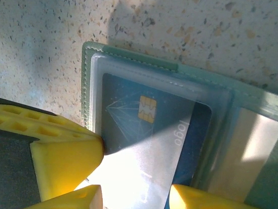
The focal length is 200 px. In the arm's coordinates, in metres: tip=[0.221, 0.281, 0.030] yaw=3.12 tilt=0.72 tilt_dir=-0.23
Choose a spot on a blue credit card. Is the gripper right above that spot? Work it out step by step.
Blue credit card: at (133, 124)
Where the gripper would land: (152, 182)
Offset right in the picture ≈ -0.012 m
Offset up in the picture ≈ 0.029 m
Picture right, in the arm's axes = (cos(yaw), sin(yaw)) = (cos(3.12), sin(3.12)) = (-1.000, 0.022)
Picture up, in the arm's axes = (-sin(yaw), cos(yaw)) = (-0.022, -1.000)
Move = offset right * picture right + offset up * picture up = -0.012 * (-1.000, 0.022) + 0.029 * (-0.022, -1.000) = (0.011, -0.029) m
Goal = tip + move = (0.221, 0.281) + (0.011, -0.029) = (0.232, 0.252) m
Distance to move = sqrt(0.011^2 + (-0.029)^2) = 0.031 m
Lined up (within 0.02 m)? 0.031 >= 0.02, so no
